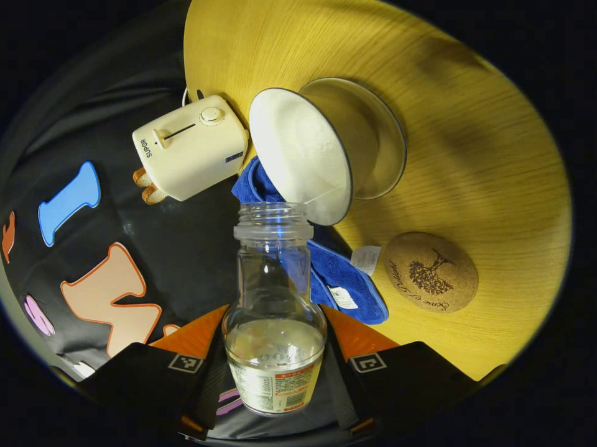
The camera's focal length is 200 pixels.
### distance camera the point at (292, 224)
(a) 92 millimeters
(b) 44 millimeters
(a)

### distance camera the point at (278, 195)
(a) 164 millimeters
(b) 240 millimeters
(b)

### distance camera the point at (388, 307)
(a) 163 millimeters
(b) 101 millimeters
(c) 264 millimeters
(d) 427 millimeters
(c)

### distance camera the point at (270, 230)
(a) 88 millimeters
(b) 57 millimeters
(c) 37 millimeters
(a)

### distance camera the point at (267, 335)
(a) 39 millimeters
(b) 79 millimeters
(b)

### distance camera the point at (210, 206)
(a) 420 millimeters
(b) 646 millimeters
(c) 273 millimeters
(a)

